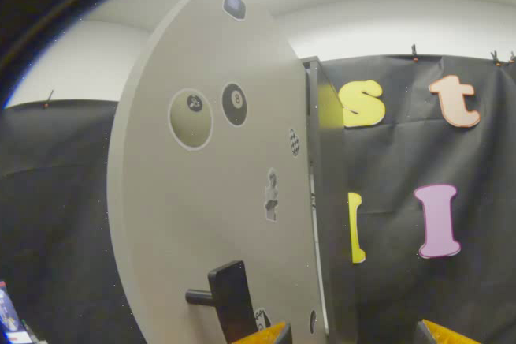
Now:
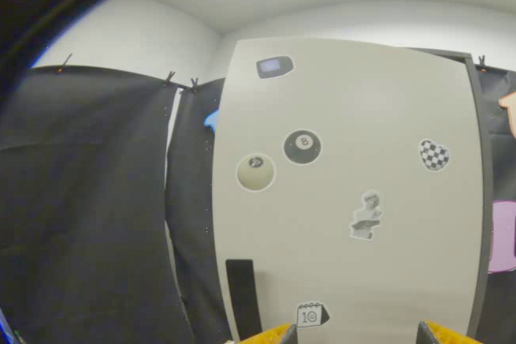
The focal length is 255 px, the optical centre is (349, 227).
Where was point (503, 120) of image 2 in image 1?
[434, 105]
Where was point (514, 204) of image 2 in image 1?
[447, 188]
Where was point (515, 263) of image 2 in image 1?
[455, 247]
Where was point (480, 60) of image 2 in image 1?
[412, 49]
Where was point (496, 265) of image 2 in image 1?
[432, 250]
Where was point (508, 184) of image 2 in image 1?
[442, 168]
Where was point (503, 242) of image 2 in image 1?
[438, 226]
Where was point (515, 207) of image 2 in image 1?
[449, 190]
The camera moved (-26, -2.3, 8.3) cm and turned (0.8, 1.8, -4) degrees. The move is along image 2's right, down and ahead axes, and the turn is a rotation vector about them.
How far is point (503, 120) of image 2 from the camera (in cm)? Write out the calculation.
In image 1: (434, 105)
Lens distortion: too large to triangulate
Depth by eye ≈ 76.6 cm
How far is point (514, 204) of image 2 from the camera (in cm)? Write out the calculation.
In image 1: (447, 188)
Lens distortion: too large to triangulate
Depth by eye ≈ 78.3 cm
